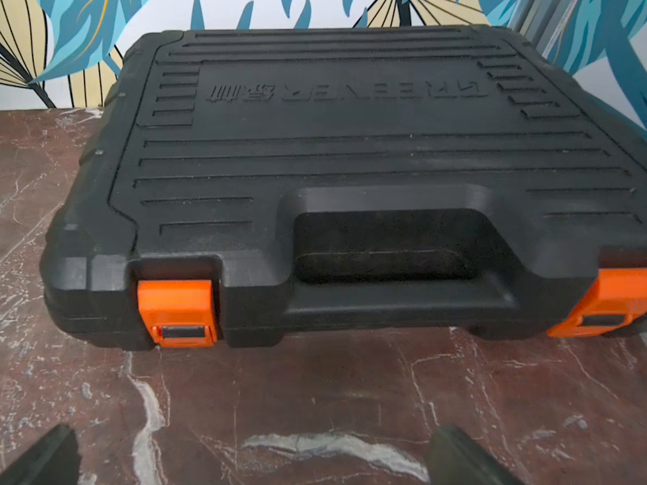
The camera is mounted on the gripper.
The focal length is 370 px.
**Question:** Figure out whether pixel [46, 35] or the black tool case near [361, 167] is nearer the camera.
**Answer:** the black tool case near [361, 167]

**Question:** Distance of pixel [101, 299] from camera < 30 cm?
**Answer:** yes

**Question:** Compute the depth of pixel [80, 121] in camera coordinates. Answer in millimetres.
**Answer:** approx. 341 mm

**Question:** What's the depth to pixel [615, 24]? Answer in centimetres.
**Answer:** approx. 36.4 cm

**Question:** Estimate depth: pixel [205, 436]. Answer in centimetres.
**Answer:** approx. 19.2 cm

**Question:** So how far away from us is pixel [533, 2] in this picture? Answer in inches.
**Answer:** approx. 16.1 in

